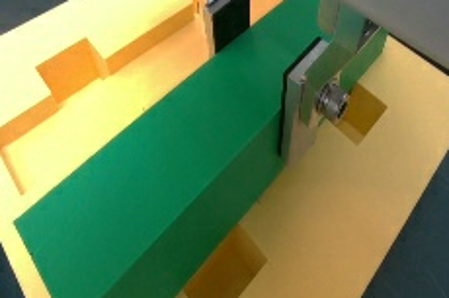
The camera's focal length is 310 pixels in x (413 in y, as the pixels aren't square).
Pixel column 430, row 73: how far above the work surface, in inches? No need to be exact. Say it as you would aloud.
Two inches
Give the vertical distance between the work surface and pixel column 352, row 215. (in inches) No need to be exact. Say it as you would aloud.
Two inches
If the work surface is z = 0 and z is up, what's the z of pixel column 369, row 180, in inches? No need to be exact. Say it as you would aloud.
Two inches
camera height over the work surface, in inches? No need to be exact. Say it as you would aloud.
Seven inches
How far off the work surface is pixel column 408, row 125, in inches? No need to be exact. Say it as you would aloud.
Two inches
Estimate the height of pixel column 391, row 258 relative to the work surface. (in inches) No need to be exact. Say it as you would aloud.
Zero inches
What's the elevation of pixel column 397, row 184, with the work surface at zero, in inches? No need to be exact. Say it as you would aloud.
Two inches
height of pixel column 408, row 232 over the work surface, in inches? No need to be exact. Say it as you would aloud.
Zero inches
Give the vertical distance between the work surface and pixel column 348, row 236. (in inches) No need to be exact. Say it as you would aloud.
Two inches
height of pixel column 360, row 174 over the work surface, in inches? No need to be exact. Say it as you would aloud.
Two inches
